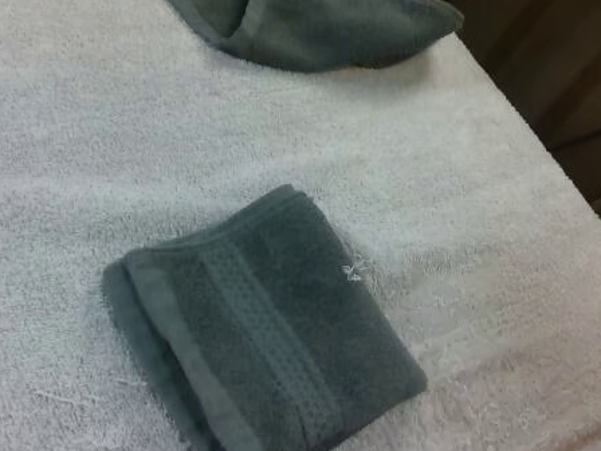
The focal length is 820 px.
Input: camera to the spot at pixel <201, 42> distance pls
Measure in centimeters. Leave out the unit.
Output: 58.8
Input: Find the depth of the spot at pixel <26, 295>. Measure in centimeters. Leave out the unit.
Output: 41.8
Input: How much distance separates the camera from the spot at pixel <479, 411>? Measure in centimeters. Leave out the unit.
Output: 49.0
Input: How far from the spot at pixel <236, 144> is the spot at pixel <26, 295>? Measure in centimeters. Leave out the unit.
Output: 18.0
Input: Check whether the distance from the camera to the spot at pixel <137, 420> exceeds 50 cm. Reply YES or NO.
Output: NO
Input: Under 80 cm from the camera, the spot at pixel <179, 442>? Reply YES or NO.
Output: YES
